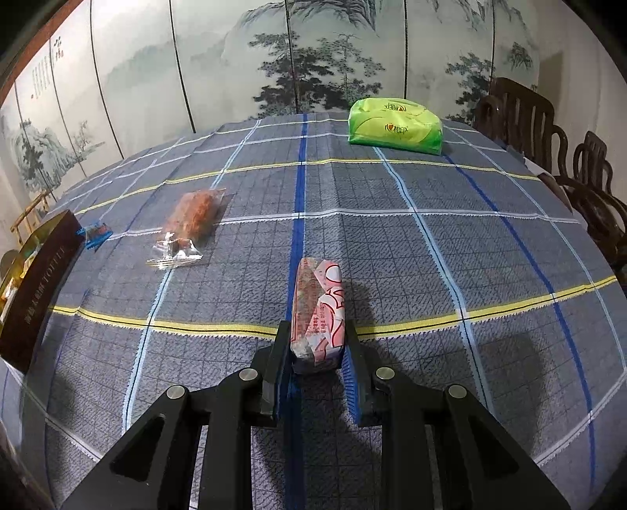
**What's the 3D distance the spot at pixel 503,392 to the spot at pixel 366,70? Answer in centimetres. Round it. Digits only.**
113

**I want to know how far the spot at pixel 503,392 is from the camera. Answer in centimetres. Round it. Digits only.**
9

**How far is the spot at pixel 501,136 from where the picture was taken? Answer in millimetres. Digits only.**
750

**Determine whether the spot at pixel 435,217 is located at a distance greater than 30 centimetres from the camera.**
no

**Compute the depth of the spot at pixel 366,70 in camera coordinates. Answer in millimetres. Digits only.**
762

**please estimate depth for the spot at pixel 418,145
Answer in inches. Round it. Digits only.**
11

